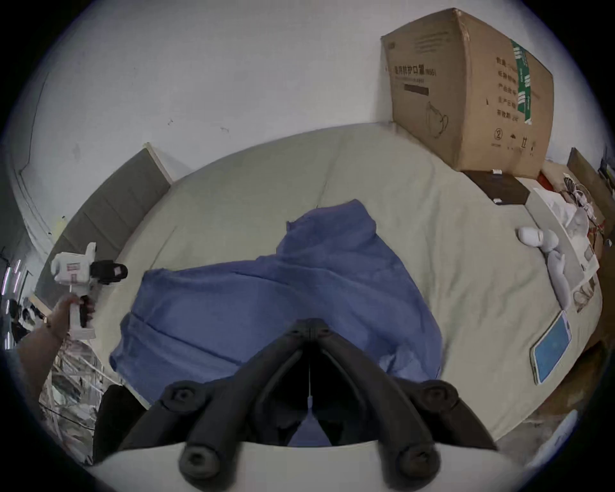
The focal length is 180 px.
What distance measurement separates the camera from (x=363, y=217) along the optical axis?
0.325 meters

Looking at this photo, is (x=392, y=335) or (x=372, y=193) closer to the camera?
(x=392, y=335)

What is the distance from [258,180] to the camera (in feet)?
1.849

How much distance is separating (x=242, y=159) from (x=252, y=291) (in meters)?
0.749

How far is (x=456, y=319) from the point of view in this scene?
18.1cm

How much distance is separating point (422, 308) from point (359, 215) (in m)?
0.196

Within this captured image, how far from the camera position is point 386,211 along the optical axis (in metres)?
0.337

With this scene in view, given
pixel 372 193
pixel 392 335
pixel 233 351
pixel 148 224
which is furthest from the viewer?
pixel 148 224

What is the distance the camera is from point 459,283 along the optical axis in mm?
210

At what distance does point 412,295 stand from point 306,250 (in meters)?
0.182

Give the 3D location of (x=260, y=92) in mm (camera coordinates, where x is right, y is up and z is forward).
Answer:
(-241, 790, 695)

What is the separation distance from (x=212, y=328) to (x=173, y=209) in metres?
0.679

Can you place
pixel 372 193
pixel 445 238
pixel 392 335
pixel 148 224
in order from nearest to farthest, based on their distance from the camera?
pixel 392 335 < pixel 445 238 < pixel 372 193 < pixel 148 224

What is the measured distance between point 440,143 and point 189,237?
841mm

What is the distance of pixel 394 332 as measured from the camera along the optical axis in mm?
186

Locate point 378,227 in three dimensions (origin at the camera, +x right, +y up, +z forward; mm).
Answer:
(130, 35, 316)

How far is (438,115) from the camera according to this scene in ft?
1.231

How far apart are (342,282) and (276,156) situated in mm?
629

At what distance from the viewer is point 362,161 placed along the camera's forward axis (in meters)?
0.494

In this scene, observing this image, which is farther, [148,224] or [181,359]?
[148,224]

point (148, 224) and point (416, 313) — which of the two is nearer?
point (416, 313)

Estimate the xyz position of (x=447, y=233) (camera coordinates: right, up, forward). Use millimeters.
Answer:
(256, 22, 268)

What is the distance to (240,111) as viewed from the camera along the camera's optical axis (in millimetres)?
770
